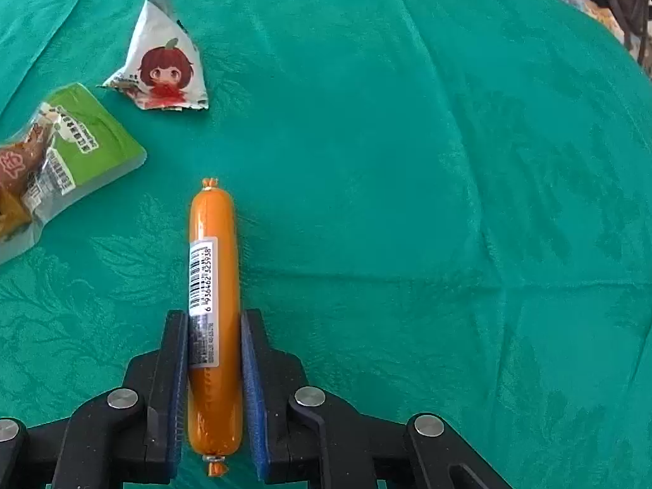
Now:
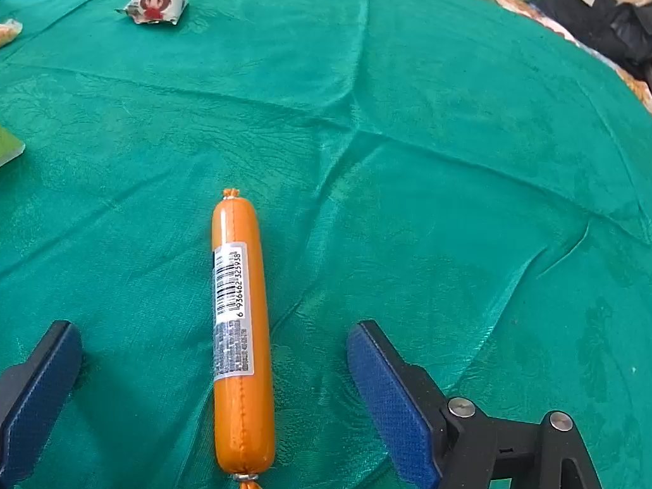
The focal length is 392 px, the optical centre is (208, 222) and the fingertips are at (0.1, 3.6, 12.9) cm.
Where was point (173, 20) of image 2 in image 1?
[203, 102]
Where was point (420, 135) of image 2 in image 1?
[548, 260]
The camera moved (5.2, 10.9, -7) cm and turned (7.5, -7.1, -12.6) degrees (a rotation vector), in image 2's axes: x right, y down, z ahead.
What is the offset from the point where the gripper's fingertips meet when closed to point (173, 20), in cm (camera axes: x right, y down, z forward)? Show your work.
Match in image 1: (203, 102)
Lens distortion: too large to triangulate
Depth by eye: about 24.2 cm
Right of the camera: about -2.4 cm
Down from the camera: about -13.8 cm
From the fingertips = (right, down, depth) - fingertips = (-2.4, -13.8, 24.2) - (0.1, 3.6, 12.9) = (-2.5, -17.4, 11.3) cm
Between the fingers? no
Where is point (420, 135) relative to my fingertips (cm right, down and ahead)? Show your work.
Match in image 1: (548, 260)
Lens distortion: too large to triangulate
Depth by eye: about 17.2 cm
Right of the camera: about 10.7 cm
Down from the camera: about -4.4 cm
From the fingertips = (right, down, depth) - fingertips = (10.7, -4.4, 17.2) - (0.1, 3.6, 12.9) = (10.6, -8.0, 4.3) cm
Between the fingers? no
